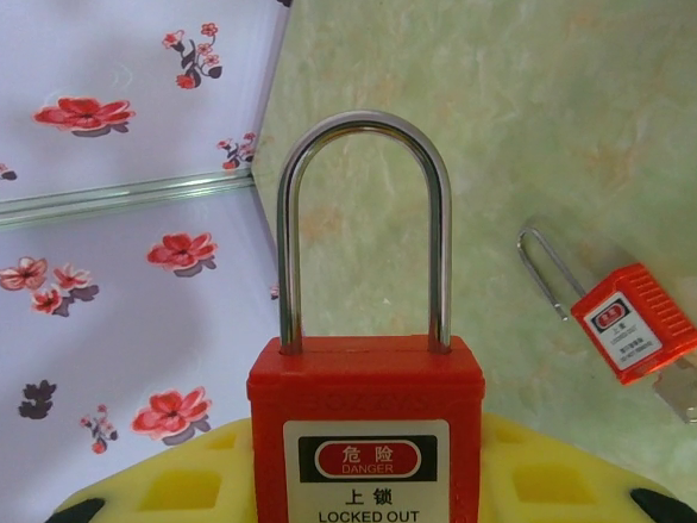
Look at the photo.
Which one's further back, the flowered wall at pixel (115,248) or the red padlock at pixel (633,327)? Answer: flowered wall
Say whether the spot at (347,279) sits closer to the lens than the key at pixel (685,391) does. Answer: Nope.
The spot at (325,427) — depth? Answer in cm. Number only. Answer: 7.2
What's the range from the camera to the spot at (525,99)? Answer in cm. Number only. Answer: 26.3
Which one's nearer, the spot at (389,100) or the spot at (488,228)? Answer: spot at (488,228)
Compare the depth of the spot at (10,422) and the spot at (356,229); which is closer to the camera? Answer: spot at (356,229)
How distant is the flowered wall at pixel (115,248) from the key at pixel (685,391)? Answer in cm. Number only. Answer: 81.4
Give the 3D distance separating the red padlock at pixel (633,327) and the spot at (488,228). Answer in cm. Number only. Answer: 12.1
